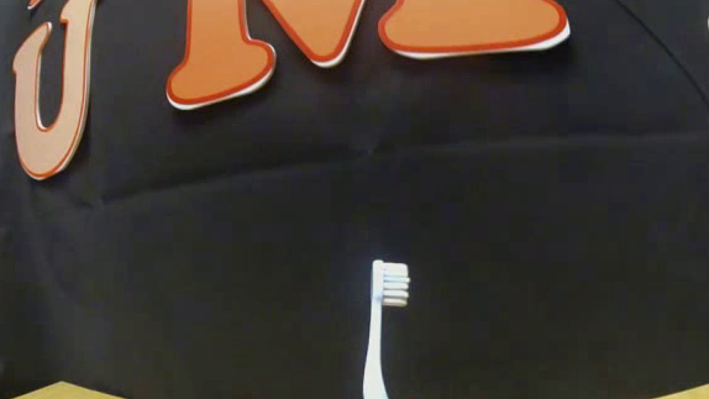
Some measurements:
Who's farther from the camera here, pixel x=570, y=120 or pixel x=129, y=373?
Pixel x=129, y=373
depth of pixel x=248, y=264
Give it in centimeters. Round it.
35 centimeters
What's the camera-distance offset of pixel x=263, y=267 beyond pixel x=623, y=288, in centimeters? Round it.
8 centimeters
